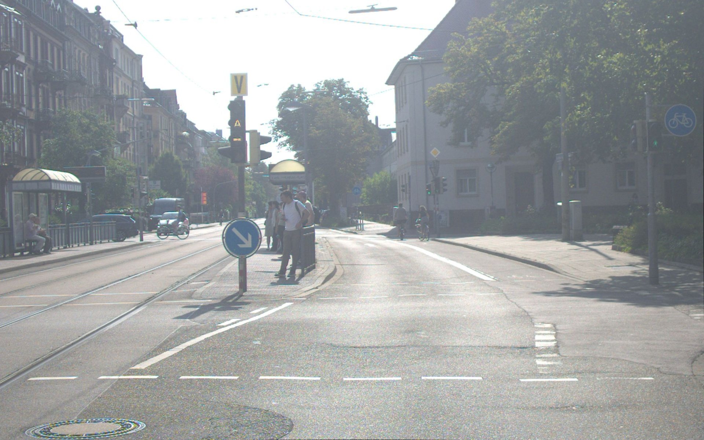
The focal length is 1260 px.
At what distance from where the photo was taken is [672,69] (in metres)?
28.6

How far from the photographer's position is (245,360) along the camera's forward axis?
39.9ft

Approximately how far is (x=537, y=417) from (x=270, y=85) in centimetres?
1341

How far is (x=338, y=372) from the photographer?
1145 cm

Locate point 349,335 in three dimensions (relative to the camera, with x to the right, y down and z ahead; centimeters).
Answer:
(0, 139, 1465)

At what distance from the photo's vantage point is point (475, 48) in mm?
68208

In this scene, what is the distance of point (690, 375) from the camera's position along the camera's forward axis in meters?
11.1

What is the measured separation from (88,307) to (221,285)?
395 cm

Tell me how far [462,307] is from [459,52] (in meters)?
50.6

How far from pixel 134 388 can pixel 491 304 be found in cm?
949

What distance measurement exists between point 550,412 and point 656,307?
902 centimetres

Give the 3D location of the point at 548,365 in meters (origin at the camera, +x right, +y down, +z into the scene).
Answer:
(1.87, 1.40, 11.80)

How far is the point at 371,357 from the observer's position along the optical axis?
12419 mm

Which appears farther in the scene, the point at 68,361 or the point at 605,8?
the point at 605,8

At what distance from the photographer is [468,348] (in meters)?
13.3

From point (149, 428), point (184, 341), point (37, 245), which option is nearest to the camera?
point (149, 428)

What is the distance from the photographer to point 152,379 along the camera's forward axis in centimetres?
1086

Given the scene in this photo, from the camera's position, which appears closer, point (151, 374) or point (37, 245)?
point (151, 374)

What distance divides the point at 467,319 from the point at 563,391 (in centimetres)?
621

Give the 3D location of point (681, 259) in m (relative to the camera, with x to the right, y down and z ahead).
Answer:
(7.47, 0.98, 28.26)

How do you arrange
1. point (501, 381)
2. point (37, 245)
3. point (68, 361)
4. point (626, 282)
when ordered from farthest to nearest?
point (37, 245) → point (626, 282) → point (68, 361) → point (501, 381)

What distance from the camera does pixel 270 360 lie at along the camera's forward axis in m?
12.2

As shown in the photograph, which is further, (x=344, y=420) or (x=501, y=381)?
(x=501, y=381)
